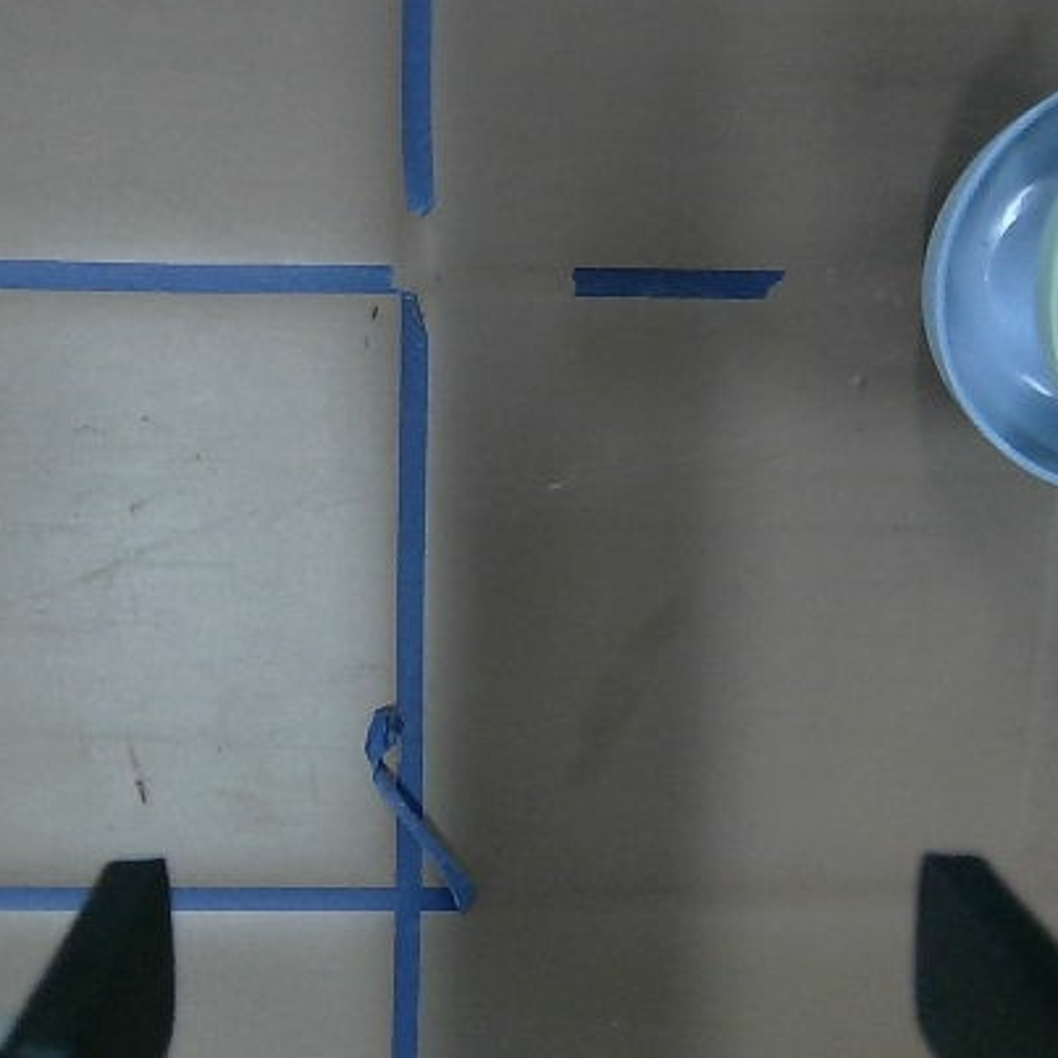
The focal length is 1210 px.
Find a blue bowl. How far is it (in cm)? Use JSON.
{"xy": [988, 232], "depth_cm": 41.6}
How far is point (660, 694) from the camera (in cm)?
45.9
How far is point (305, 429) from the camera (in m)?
0.438
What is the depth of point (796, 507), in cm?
44.6
